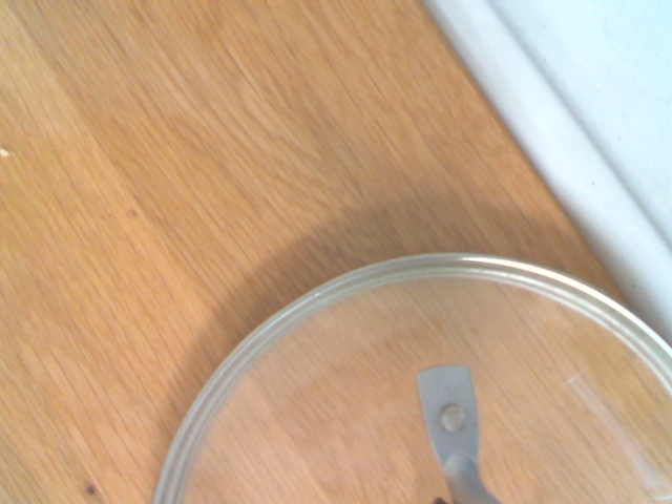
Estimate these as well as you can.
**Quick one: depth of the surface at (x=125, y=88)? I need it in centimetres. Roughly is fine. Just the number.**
19

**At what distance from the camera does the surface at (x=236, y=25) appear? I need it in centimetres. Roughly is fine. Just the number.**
19

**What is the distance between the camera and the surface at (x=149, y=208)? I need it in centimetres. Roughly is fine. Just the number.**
18

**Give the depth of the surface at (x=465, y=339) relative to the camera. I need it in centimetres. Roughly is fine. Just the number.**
19

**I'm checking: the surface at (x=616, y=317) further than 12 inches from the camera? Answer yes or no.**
no

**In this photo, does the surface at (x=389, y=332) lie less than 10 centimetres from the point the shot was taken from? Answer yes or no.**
no

